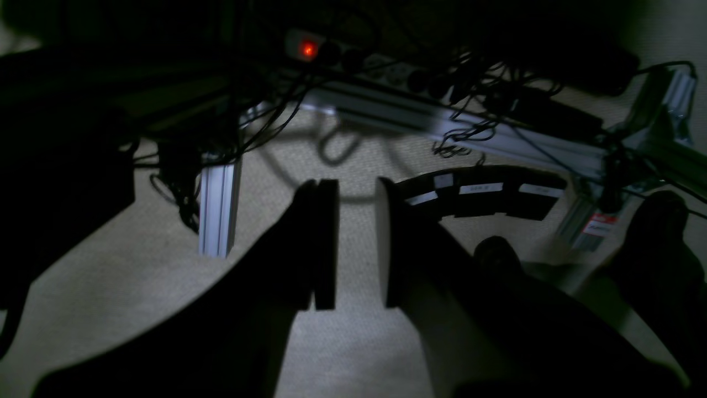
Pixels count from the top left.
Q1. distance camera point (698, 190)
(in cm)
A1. 52 centimeters or so.

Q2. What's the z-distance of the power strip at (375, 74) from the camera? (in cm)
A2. It's roughly 55 centimeters from the lens.

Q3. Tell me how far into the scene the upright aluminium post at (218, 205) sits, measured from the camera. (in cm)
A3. Estimated at 63 centimeters.

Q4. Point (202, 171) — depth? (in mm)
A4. 594 millimeters from the camera.

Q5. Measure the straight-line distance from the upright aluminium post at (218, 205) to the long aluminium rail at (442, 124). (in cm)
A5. The distance is about 48 centimeters.

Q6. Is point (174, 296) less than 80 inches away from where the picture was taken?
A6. Yep

